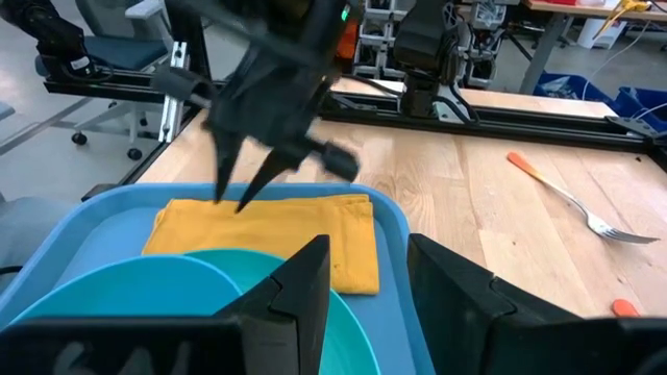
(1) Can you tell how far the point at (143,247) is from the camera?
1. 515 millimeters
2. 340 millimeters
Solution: 2.
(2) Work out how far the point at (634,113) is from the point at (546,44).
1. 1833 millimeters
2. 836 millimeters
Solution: 2.
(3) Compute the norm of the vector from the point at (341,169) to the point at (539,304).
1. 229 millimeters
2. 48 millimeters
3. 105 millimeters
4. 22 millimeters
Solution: 1.
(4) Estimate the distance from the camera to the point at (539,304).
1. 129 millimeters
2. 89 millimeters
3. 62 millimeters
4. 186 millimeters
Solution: 3.
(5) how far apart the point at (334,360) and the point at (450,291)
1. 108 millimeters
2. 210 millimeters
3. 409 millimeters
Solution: 2.
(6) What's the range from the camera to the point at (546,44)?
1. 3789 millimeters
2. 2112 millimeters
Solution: 2.
